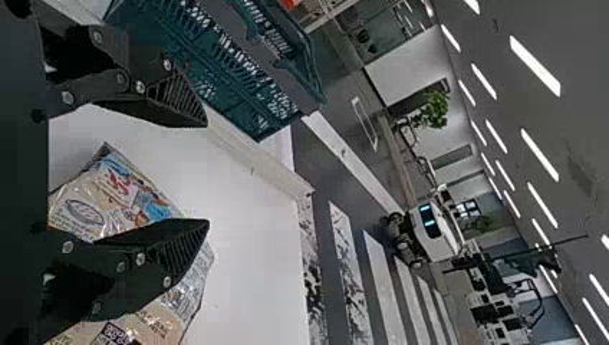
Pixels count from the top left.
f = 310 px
Judging by eye, the spot at pixel (582, 178) is 4.68 m from the camera.
The direct distance between the spot at pixel (211, 105) and the spot at pixel (348, 217) works out to 2.76 m.
The range from the camera to the spot at pixel (323, 268) is 2.25 m.
